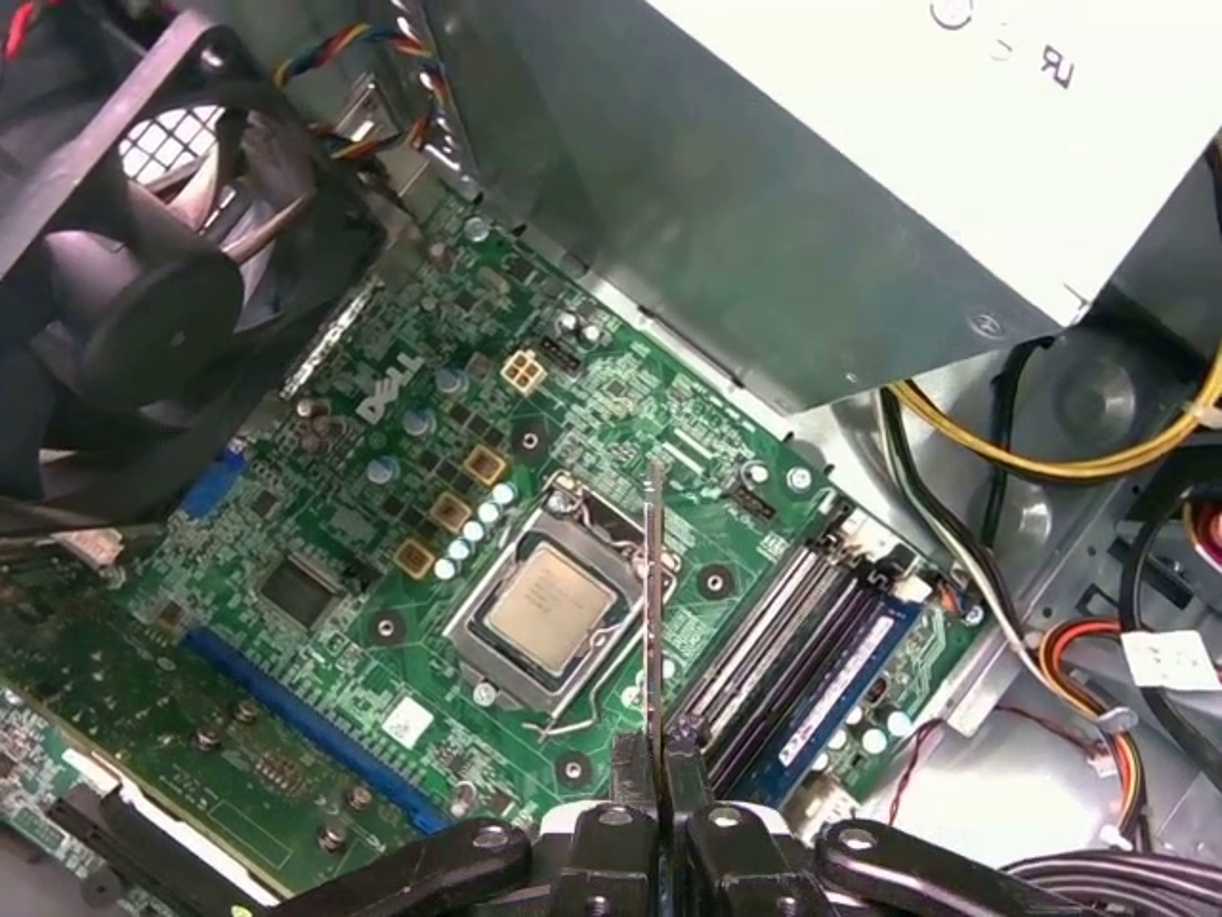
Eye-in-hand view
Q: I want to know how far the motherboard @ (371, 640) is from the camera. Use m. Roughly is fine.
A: around 0.24 m
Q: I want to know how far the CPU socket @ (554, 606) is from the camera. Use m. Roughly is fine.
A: around 0.24 m
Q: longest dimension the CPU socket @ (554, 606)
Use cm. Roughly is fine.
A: around 7 cm
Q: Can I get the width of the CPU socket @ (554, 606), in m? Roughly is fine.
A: around 0.05 m
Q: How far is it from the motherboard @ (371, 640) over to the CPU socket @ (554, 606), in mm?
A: around 60 mm
